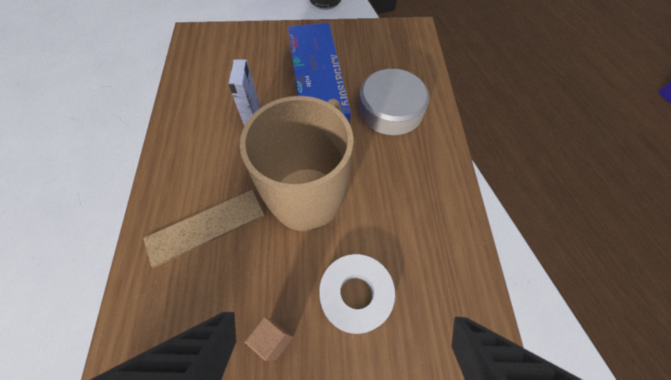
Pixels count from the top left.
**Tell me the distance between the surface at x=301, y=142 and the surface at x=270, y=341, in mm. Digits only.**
190

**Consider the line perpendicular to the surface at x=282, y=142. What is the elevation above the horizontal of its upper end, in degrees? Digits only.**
2

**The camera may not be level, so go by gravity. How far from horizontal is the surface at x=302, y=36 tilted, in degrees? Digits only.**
0

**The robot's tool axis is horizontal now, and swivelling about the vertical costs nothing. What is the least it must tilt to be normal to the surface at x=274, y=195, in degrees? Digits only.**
1

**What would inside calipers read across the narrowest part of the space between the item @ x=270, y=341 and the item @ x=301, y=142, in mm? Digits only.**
87

